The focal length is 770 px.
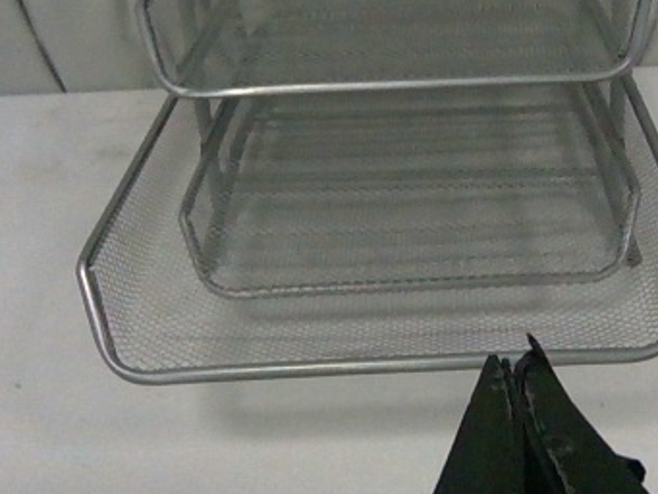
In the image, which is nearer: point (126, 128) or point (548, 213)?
point (548, 213)

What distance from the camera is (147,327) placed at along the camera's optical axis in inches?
14.03

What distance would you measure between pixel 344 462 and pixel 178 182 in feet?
0.602

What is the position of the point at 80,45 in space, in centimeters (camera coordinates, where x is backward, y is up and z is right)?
(-73.5, 18.9, -23.1)

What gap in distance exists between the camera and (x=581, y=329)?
0.339m

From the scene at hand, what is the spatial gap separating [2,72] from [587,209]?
563 mm

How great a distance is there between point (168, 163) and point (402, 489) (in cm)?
22.3

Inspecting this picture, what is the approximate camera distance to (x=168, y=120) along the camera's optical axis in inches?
19.29

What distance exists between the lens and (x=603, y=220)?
1.743ft

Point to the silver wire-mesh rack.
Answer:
[400,95]

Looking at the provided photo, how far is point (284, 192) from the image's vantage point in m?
0.596

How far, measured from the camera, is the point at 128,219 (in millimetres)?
385

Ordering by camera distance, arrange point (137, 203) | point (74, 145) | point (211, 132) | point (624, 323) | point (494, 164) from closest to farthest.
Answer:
point (624, 323)
point (137, 203)
point (211, 132)
point (494, 164)
point (74, 145)

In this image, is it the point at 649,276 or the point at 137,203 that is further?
the point at 137,203

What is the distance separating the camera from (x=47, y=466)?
423 millimetres

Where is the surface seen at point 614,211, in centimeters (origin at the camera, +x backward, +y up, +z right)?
(-43.6, 2.1, 16.7)

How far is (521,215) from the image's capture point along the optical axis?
1.791ft

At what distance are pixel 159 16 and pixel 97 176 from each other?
239mm
